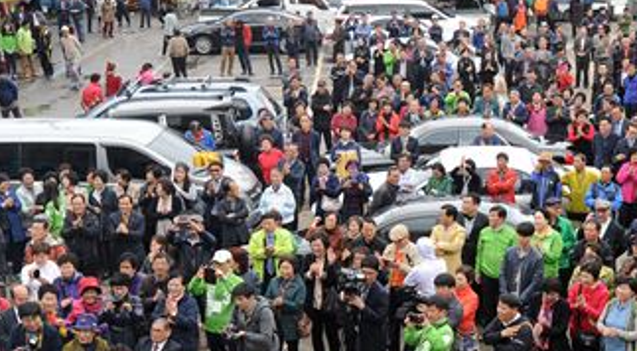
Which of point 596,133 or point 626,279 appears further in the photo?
point 596,133

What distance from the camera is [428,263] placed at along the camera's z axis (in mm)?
10783

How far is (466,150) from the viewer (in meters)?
14.7

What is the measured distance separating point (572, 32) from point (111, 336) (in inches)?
908

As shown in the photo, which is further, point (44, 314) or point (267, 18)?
point (267, 18)

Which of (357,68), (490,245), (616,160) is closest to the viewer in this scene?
(490,245)

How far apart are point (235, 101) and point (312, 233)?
6756 millimetres

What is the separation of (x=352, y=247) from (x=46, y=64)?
1858 centimetres

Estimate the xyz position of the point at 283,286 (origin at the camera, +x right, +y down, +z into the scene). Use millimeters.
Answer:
(-332, 1062, 10557)

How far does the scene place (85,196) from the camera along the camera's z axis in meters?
13.6

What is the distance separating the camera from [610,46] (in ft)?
74.0

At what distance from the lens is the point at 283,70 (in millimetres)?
28149

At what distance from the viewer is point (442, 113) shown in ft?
58.3

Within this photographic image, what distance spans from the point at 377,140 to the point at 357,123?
1148 mm

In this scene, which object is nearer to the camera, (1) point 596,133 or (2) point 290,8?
(1) point 596,133

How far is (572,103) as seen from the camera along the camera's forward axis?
56.3 ft

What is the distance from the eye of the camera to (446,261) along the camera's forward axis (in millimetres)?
11455

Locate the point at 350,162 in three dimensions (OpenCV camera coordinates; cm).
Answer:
(40, -16, 1400)

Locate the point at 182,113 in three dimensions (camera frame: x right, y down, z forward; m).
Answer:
(-2.07, -0.95, 17.23)

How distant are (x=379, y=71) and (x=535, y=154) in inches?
285

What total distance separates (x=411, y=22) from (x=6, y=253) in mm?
14418

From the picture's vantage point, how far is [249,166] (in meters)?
16.6

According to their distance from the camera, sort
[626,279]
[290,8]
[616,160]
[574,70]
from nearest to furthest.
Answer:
1. [626,279]
2. [616,160]
3. [574,70]
4. [290,8]
